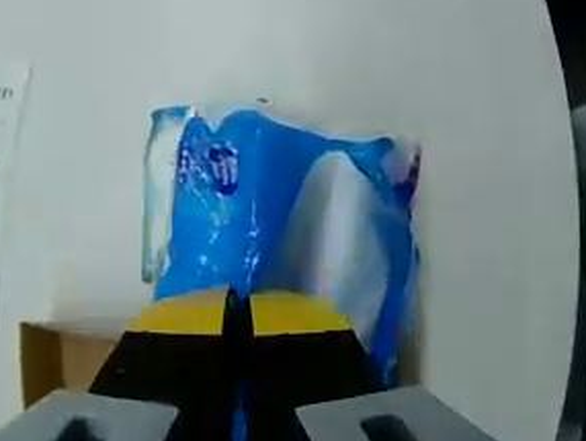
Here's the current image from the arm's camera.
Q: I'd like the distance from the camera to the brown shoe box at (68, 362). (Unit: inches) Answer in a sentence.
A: The distance from the camera to the brown shoe box at (68, 362) is 13.8 inches.
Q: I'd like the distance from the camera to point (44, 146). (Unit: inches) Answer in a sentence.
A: The distance from the camera to point (44, 146) is 14.7 inches.
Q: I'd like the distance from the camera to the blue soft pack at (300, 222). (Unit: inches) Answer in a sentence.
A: The distance from the camera to the blue soft pack at (300, 222) is 5.0 inches.
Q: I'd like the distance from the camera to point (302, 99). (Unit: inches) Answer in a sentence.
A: The distance from the camera to point (302, 99) is 14.8 inches.
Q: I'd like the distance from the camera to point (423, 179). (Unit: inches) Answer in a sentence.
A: The distance from the camera to point (423, 179) is 14.5 inches.
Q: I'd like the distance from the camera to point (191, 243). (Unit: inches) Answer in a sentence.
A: The distance from the camera to point (191, 243) is 5.0 inches.
